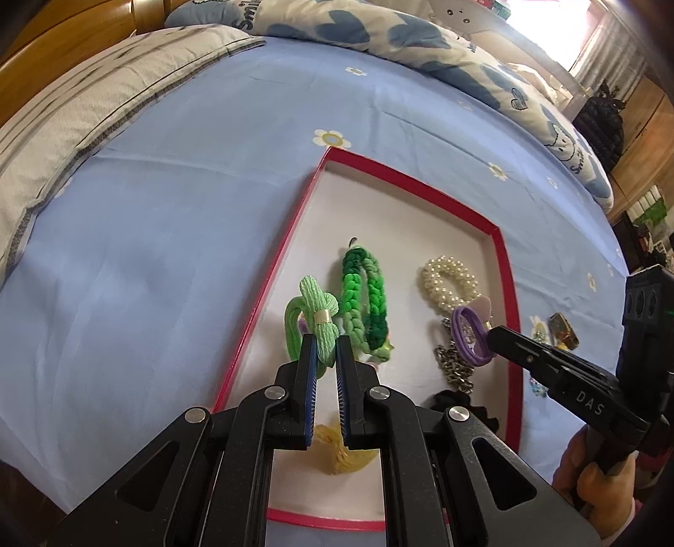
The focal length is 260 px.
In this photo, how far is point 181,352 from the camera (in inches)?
5.42

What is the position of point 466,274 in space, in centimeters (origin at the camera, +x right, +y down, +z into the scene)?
(12.9, -0.3, 21.4)

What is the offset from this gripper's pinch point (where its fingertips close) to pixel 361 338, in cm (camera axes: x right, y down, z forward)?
(2.1, 0.1, 1.6)

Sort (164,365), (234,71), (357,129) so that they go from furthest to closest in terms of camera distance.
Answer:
(234,71), (357,129), (164,365)

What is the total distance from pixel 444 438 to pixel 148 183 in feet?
0.90

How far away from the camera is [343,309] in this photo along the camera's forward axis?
0.516 ft

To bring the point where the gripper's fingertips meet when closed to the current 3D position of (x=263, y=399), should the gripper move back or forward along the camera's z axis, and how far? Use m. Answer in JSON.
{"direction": "back", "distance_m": 0.056}

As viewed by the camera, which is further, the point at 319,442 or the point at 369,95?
the point at 369,95

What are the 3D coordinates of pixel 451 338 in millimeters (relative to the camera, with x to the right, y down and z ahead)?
(102, 49, 190)

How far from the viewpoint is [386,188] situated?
0.25 m

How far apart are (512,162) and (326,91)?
1.365ft

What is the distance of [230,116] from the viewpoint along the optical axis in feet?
0.85

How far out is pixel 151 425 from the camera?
0.11 m

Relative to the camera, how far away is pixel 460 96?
0.54m

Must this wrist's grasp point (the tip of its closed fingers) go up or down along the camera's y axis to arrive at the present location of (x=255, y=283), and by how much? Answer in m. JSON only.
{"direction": "up", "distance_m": 0.030}

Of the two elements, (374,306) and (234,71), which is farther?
(234,71)

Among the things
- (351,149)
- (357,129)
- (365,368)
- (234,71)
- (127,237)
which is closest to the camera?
(365,368)

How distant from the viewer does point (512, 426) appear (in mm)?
140

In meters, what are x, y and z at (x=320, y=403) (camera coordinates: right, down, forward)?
(-0.003, 0.076, 0.143)

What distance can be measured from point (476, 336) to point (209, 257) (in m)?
0.20

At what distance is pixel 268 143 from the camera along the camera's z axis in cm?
24.7

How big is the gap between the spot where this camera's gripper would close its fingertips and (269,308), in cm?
5.1

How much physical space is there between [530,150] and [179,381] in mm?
940

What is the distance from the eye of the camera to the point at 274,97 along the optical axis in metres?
0.30

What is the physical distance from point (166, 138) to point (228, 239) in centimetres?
17.0

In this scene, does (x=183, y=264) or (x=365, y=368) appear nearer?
(x=365, y=368)

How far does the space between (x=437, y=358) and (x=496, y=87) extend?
2.799 ft
